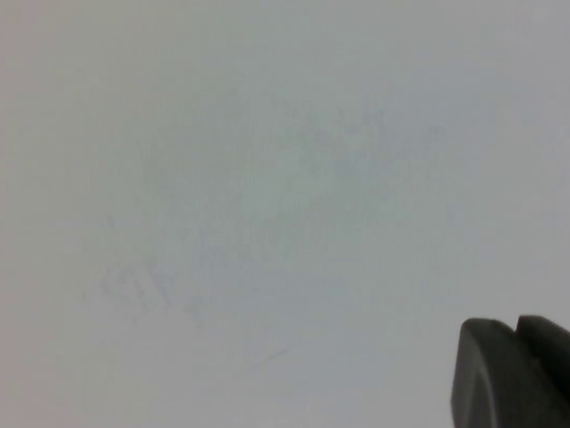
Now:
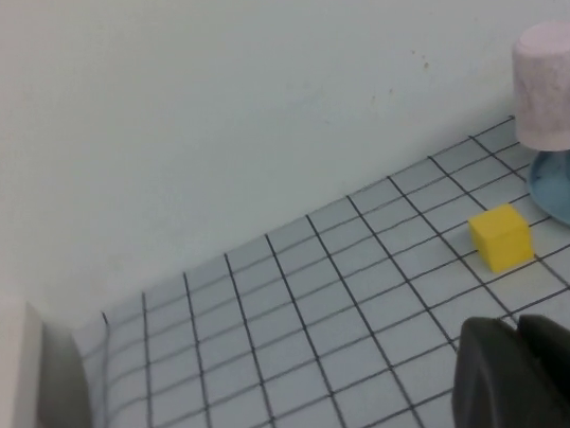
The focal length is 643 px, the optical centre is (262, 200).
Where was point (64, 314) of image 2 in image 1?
out of view
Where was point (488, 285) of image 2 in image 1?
out of view
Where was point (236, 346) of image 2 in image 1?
out of view
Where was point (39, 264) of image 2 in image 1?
out of view
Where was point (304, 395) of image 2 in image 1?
out of view
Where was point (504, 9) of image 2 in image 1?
out of view
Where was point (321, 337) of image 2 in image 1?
out of view
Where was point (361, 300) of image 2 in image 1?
out of view
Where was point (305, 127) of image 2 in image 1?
out of view
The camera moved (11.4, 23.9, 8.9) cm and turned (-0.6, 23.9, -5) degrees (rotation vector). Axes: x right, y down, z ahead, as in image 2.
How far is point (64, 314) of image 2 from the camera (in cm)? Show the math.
Same point in image 1: out of view, so can't triangulate
Estimated depth ≈ 75.6 cm
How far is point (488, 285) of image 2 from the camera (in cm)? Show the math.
Same point in image 1: out of view, so can't triangulate
Estimated depth ≈ 56.3 cm
